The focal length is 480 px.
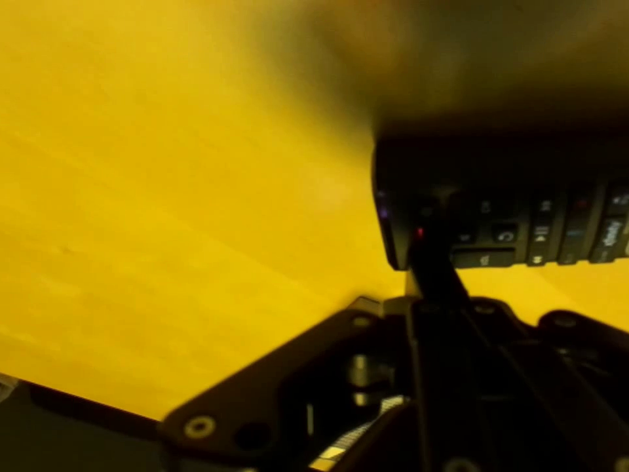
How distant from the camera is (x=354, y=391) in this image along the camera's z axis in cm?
12.3

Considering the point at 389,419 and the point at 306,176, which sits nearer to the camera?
the point at 389,419

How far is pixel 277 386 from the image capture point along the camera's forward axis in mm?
96

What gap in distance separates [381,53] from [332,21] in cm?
1.6

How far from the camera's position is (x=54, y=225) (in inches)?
8.40

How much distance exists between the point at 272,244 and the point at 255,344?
0.096 m

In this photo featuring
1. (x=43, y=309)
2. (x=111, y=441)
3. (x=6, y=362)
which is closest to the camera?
(x=43, y=309)

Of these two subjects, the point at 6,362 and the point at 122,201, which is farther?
the point at 6,362

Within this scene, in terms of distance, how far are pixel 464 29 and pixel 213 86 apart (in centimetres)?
7.4

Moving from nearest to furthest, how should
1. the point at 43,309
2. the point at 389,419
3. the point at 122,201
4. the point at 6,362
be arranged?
1. the point at 389,419
2. the point at 122,201
3. the point at 43,309
4. the point at 6,362

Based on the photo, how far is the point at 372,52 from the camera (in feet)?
0.436

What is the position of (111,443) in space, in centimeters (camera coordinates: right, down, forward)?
(-85.7, 87.7, 207.2)

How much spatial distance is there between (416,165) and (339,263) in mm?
79

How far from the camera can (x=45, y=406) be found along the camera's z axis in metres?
2.029

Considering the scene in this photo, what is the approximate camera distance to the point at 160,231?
20.7 centimetres

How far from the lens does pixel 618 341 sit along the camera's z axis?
0.354ft

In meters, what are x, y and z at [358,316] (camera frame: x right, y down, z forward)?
(0.011, 0.020, 0.120)

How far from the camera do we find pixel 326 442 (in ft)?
0.365

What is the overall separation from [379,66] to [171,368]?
10.01 inches

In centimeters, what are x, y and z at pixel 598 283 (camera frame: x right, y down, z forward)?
(12.2, 2.0, 20.1)

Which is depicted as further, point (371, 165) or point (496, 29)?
point (371, 165)

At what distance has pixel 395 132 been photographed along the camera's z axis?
15.2 cm

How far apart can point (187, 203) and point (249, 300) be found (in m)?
0.070
